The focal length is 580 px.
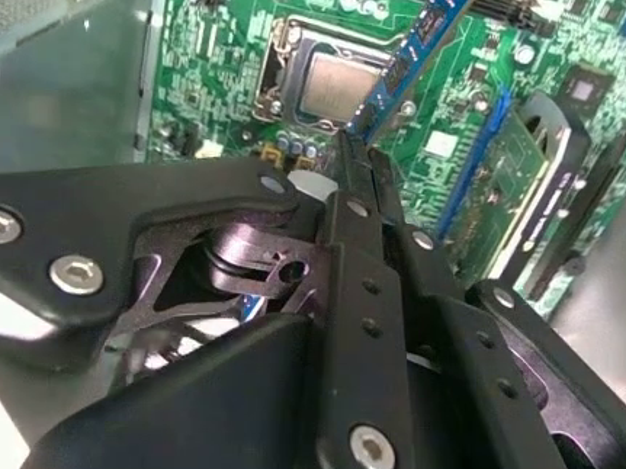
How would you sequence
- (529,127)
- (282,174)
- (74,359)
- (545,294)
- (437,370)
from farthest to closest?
(545,294) > (529,127) > (282,174) > (437,370) > (74,359)

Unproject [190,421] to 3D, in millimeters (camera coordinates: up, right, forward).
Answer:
(-22, -14, 67)

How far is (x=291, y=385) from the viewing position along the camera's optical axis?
7.9 cm

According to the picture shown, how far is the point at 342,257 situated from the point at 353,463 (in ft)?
0.14

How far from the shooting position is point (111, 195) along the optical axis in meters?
0.09

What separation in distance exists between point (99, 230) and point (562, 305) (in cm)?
31.0

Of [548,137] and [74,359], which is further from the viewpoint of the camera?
[548,137]

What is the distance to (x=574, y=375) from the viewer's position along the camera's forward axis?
0.11 metres

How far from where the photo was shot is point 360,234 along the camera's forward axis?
121 millimetres

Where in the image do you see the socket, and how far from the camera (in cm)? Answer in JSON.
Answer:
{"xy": [336, 82], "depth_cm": 26.6}

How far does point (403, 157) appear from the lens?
11.49 inches

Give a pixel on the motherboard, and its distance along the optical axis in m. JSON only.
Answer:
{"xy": [228, 38], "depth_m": 0.265}

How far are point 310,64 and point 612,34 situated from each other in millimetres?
135

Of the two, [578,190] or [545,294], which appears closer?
[578,190]

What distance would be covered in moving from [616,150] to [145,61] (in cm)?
23.0

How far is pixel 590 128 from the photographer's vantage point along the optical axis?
0.28 m

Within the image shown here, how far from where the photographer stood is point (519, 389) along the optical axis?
0.294 ft

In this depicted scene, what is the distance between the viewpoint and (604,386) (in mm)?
108

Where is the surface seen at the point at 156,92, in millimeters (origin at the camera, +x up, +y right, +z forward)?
(71, -78, 282)
